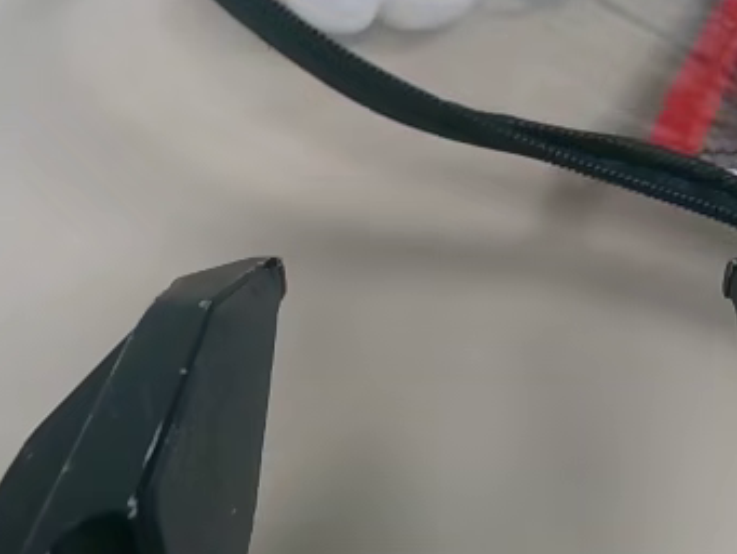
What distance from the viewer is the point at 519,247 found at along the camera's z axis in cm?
16.5

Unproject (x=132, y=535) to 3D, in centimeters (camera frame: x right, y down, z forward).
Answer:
(-1.7, 1.8, 6.3)

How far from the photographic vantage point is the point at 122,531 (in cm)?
6.3

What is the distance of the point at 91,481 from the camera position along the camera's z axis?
64 millimetres

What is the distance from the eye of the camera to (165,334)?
0.08 m

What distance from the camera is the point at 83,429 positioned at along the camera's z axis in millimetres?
69

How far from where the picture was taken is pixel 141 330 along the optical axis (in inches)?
3.02

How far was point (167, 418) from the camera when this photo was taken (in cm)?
6.8

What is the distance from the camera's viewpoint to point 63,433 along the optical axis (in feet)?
0.23

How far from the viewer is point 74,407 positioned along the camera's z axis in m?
0.07
